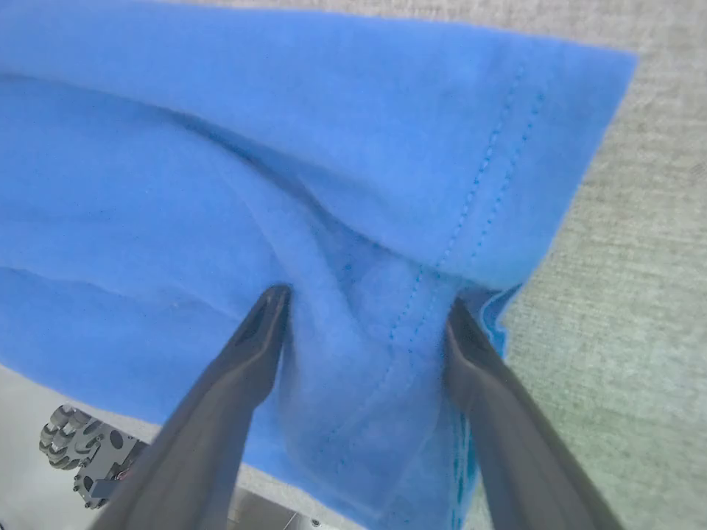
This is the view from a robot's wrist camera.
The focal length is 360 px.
Input: Estimate how far from the lens the spot at pixel (546,302) is. Measure in centimeters. Reply in plain English.
Output: 8.5 centimeters.
Input: If I drew a straight line from the spot at pixel (252,165) to the spot at pixel (197,56), how long would it be (centimeters)? Reply in plain English.
Output: Roughly 3.2 centimeters.
Input: Camera distance of the spot at pixel (197,41) (centimeters)? Reply in plain English.
Output: I'd estimate 9.5 centimeters.
Input: Depth to the spot at pixel (252,165), please. Measure in centimeters. Reply in plain English.
Output: It's roughly 10.4 centimeters from the lens.
